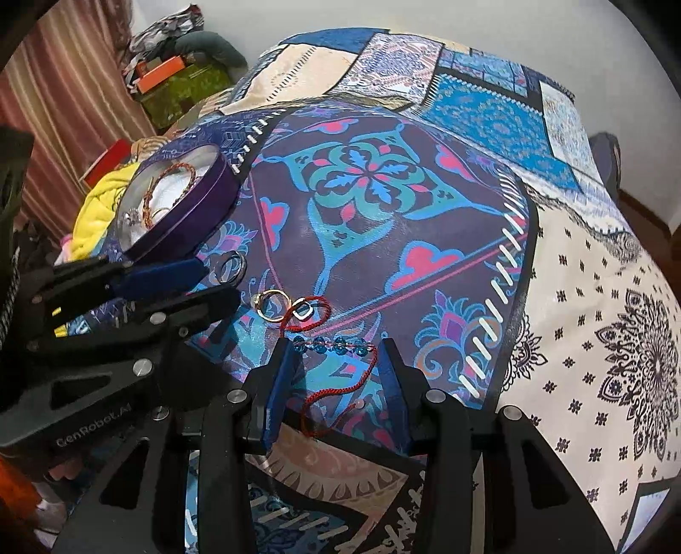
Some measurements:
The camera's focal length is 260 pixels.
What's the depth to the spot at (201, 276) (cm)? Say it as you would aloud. Fifteen centimetres.
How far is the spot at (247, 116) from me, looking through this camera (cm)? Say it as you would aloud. Twenty-one centimetres.
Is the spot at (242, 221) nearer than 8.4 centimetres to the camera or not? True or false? False.
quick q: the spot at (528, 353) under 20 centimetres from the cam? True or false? True.
